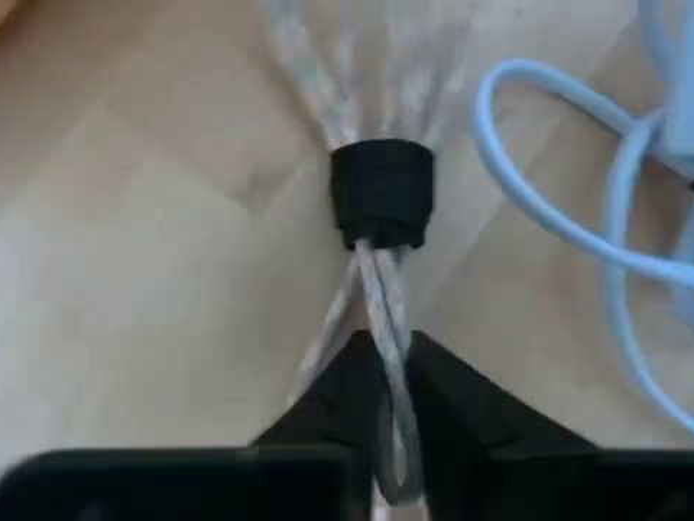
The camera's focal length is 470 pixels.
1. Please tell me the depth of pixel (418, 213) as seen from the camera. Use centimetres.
Roughly 10.3 cm from the viewpoint.
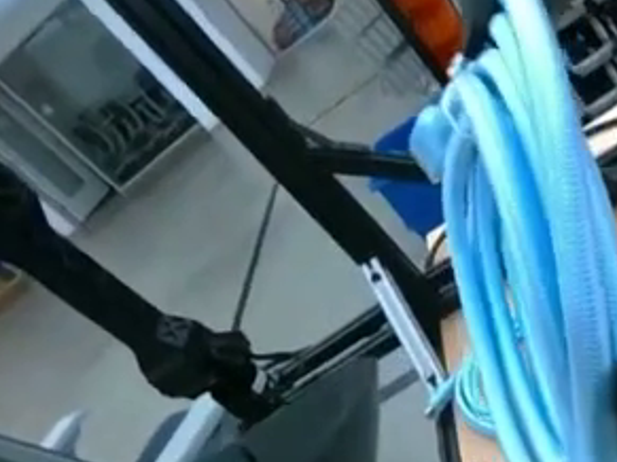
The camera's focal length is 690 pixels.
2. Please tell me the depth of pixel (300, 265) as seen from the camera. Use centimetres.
Roughly 341.4 cm from the viewpoint.
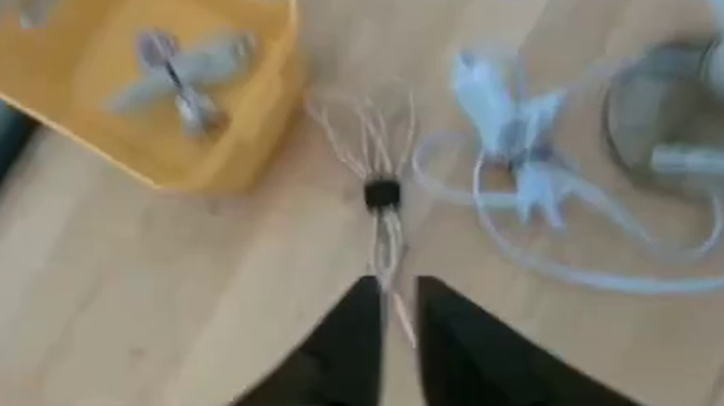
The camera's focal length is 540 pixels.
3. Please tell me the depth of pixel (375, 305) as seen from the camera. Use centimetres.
Roughly 9.1 cm from the viewpoint.
